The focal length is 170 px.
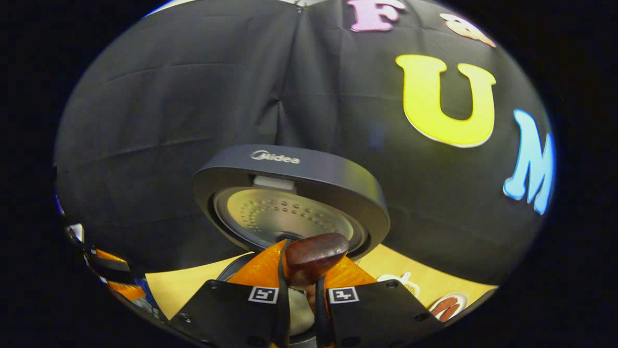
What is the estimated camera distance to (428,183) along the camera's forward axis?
0.460 metres

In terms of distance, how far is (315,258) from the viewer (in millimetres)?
70

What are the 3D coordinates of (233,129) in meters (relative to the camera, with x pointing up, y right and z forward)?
(0.248, -0.366, 0.739)

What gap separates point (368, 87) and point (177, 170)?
937 mm

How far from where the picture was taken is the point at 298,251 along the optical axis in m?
0.074

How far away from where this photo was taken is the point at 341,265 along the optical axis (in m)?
0.096

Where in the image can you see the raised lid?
(290, 199)

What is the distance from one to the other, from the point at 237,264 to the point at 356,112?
27.65 inches

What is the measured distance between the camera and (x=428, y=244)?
1.510 ft

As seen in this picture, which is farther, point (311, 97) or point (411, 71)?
point (311, 97)

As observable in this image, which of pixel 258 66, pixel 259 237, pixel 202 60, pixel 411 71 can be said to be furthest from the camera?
pixel 258 66

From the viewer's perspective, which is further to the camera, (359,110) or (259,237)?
(359,110)

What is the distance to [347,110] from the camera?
2.073 ft

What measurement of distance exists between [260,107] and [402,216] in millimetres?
861

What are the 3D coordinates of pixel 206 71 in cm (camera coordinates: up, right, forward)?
(54.0, -46.7, 52.9)

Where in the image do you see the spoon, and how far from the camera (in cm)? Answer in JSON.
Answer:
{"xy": [316, 252], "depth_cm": 7.3}

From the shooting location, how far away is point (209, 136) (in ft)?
2.202

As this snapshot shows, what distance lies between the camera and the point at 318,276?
0.076m

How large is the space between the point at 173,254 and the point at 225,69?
1232 millimetres
